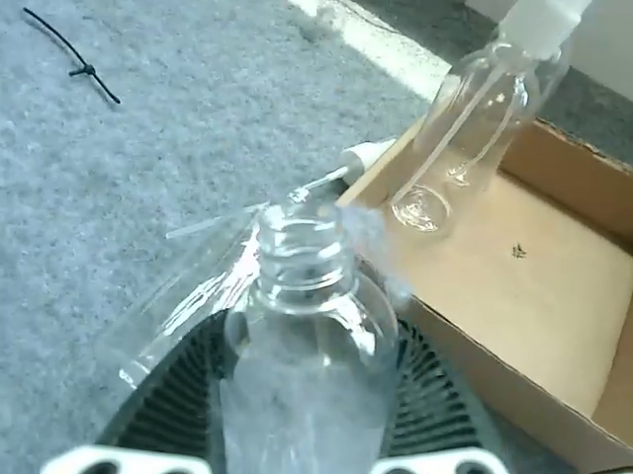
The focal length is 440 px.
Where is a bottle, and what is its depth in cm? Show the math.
Location: (337, 331)
Opposite edges: (226, 338), (397, 338)
Apparent span = 397 - 226 = 171 px
True span ≈ 4.2 cm
Depth = focal length * true span / apparent span = 440 * 4.2 / 171 = 10.8 cm
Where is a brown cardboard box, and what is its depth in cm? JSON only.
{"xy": [535, 326], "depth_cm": 22.4}
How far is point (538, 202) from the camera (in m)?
0.28
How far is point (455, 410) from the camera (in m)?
0.09
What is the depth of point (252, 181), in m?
0.25
